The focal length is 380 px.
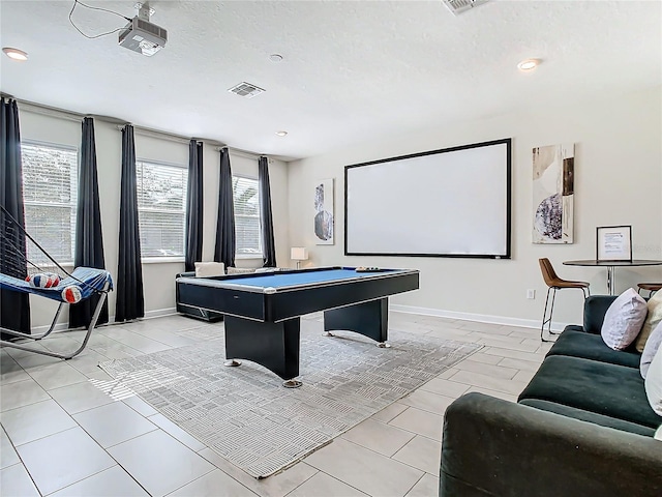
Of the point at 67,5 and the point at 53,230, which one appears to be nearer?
the point at 67,5

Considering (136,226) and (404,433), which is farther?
(136,226)

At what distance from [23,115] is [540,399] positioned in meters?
5.78

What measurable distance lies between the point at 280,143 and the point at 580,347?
17.0ft

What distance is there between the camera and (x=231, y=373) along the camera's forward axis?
3143mm

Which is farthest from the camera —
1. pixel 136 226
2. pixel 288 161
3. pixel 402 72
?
pixel 288 161

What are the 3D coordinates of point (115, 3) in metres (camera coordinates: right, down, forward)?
(-1.47, -1.67, 2.57)

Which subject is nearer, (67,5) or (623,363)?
(623,363)

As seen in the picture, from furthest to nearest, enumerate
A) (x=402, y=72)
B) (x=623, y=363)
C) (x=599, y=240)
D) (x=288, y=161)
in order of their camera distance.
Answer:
(x=288, y=161)
(x=599, y=240)
(x=402, y=72)
(x=623, y=363)

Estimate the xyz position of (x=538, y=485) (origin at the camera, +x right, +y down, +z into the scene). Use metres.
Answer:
(0.53, 0.60, 0.95)

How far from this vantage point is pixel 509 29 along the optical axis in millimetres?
2873

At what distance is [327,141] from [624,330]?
4.86 m

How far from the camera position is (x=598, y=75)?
145 inches

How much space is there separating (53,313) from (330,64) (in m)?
4.42

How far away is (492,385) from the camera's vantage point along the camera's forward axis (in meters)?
2.85

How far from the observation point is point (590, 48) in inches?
124

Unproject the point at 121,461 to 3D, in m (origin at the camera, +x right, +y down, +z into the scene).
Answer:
(-1.06, 1.08, 1.90)

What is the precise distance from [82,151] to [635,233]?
21.9ft

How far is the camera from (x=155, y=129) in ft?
18.0

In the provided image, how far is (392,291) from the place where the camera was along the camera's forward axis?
3.66 metres

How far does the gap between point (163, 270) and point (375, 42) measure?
439 centimetres

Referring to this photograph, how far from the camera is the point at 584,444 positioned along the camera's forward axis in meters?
0.90

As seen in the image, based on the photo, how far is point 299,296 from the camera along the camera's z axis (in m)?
2.65
